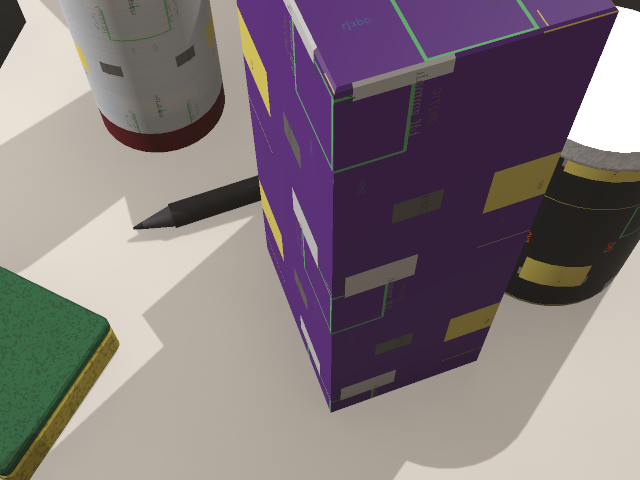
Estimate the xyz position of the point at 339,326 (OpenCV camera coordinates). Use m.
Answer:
(0.006, 0.028, 0.270)

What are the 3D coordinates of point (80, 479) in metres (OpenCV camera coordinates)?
(-0.094, 0.094, 0.329)

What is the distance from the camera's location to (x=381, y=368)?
0.318m

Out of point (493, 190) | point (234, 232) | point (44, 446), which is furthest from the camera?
point (234, 232)

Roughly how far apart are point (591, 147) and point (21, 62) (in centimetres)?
30.1

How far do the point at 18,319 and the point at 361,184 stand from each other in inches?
7.62

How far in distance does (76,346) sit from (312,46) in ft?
0.655

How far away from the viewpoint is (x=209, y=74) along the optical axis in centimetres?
38.6

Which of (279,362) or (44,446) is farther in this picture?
(279,362)

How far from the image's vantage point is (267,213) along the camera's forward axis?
33.9 centimetres

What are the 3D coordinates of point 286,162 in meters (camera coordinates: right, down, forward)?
(-0.010, -0.023, 0.253)

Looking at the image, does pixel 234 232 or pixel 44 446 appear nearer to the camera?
pixel 44 446

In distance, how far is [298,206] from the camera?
0.257 metres

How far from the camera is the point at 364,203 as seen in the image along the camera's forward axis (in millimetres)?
210

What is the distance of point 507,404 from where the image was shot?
13.51 inches

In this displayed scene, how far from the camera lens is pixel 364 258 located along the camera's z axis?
23.6 cm

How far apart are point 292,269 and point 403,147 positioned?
130 mm

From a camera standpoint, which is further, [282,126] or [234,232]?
[234,232]

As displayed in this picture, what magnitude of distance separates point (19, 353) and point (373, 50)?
8.62 inches

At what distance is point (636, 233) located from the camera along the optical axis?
0.320 meters

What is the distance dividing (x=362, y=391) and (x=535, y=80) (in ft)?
0.571

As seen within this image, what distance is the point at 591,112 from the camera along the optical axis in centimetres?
27.9

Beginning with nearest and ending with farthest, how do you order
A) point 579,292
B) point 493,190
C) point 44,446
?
point 493,190 → point 44,446 → point 579,292
